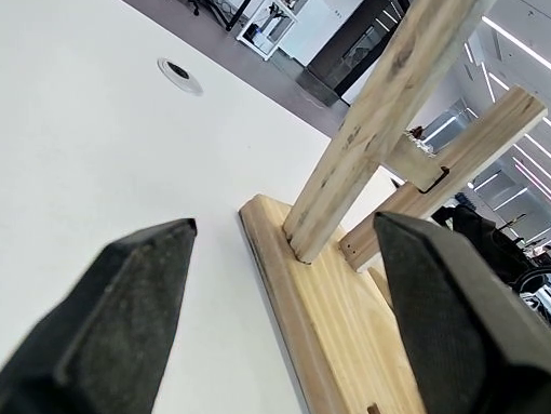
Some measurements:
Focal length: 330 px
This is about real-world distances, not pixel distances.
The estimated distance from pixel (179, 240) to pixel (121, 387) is 3.8cm.
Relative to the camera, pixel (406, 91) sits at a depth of 22.0cm.
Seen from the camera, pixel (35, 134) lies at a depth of 19.7cm.
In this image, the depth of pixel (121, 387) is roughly 5.9cm.
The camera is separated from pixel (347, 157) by 24.6cm.
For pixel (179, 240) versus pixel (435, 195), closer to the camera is pixel (179, 240).
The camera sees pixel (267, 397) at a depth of 19.2cm.
